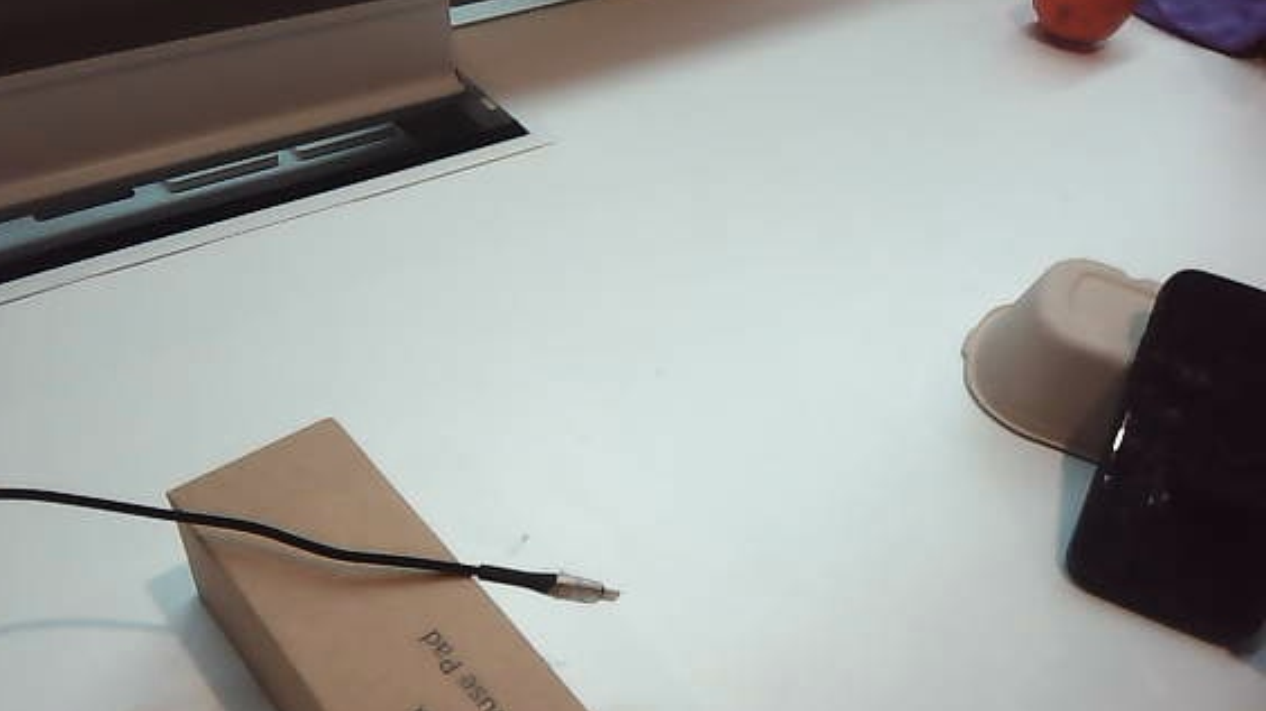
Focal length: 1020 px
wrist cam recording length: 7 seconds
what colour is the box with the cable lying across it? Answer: The box is brown.
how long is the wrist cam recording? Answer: The wrist cam recording is 7 seconds long.
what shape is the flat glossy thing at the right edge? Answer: rectangle with rounded corners
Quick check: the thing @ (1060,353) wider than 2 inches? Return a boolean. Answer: True
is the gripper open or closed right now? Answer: can't tell, no gripper in view
